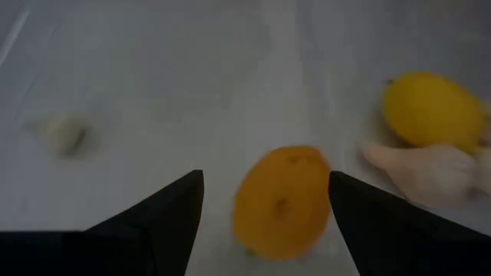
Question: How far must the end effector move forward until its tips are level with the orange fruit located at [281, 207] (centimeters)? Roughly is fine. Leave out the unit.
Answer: 2

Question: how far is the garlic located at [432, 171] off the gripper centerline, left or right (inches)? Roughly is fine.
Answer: right by 4

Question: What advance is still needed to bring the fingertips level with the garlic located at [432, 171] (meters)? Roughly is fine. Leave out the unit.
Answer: 0.04

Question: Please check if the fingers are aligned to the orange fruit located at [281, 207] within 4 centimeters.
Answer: yes

